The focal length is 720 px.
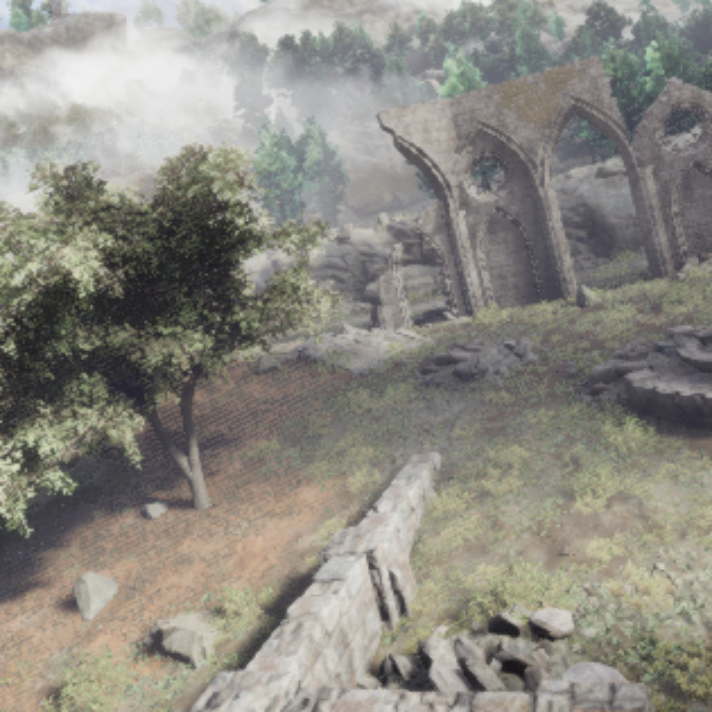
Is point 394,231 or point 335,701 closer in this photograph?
point 335,701

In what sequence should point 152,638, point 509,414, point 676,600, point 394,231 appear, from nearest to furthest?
point 676,600 < point 152,638 < point 509,414 < point 394,231

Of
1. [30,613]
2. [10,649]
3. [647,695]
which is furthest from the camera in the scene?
[30,613]

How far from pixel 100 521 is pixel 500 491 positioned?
11643 millimetres

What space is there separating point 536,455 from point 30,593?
13267 mm

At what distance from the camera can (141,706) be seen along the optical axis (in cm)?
1460

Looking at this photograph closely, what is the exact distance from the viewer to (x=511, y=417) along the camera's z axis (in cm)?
2174

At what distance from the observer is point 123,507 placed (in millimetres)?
22183

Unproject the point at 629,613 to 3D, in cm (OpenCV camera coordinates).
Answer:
(474, 434, 1371)

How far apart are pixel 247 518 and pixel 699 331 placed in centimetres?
1454

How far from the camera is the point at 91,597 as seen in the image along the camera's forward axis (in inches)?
695

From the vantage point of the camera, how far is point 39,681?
52.5 ft

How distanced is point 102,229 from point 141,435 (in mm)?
12142

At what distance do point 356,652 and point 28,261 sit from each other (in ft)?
29.6

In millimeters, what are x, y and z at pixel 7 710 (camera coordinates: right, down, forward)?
(-6920, 6846, 15405)

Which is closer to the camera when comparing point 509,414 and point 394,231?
point 509,414

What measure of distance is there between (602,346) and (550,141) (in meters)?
10.4

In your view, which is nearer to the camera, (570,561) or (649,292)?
(570,561)

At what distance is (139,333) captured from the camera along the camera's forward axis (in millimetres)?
18481

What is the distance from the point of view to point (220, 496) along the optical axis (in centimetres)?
2155

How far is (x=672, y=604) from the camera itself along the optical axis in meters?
13.6

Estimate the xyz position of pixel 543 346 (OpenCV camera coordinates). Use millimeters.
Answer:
(6608, -509, 26162)

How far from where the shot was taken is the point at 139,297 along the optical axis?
18080 millimetres
